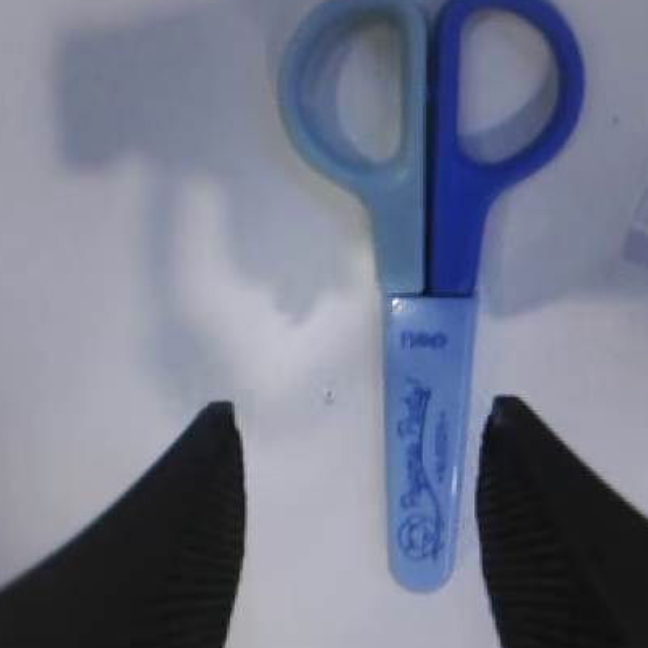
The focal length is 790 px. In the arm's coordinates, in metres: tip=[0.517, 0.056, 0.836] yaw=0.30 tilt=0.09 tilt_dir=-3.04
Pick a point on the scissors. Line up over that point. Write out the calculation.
Scissors: pixel (428, 198)
Spot straight below the gripper: (372, 301)
Gap right in the image ≈ 0.011 m
Gap up in the image ≈ 0.024 m
Image right, in the arm's axes = (cos(yaw), sin(yaw)) = (cos(0.30), sin(0.30)) = (0.955, 0.296)
Image up, in the arm's axes = (-sin(yaw), cos(yaw)) = (-0.296, 0.955)
Move = gap right * image right + gap up * image up = 0.011 * (0.955, 0.296) + 0.024 * (-0.296, 0.955) = (0.003, 0.026) m
Target = tip + move = (0.517, 0.056) + (0.003, 0.026) = (0.520, 0.082) m
Distance to move = sqrt(0.003^2 + 0.026^2) = 0.026 m
Lined up already (within 0.02 m)? 0.026 >= 0.02, so no
